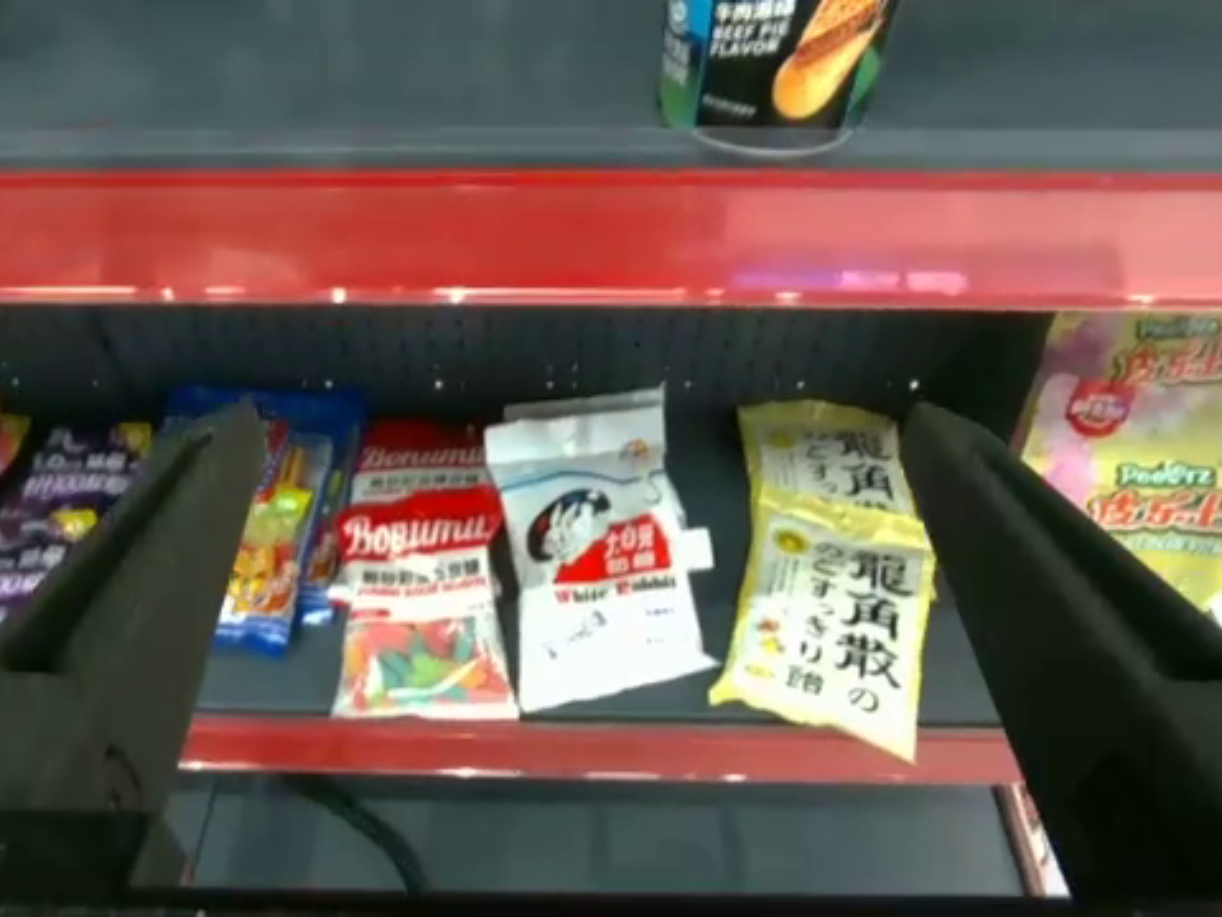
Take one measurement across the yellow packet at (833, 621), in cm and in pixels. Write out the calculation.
Physical size ≈ 12.4 cm
Edge pixels: (740, 599), (921, 642)
Size in pixels = √((921 - 740)² + (642 - 599)²) = 186 px
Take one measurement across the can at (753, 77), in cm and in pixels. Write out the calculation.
Physical size ≈ 6.1 cm
Edge pixels: (663, 77), (877, 77)
Size in pixels = 877 - 663 = 214 px
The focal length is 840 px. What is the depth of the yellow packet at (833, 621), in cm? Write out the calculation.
Depth = focal length · physical size / size in pixels = 840 · 12.4 / 186 = 56.0 cm
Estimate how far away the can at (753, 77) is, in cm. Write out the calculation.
Depth = focal length · physical size / size in pixels = 840 · 6.1 / 214 = 23.9 cm
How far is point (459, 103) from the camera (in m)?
0.28
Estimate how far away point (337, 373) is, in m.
0.73
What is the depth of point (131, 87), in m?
0.29
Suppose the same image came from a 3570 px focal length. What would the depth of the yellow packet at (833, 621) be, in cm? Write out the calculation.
Depth = focal length · physical size / size in pixels = 3570 · 12.4 / 186 = 238.0 cm
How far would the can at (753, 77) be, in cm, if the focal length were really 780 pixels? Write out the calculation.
Depth = focal length · physical size / size in pixels = 780 · 6.1 / 214 = 22.2 cm
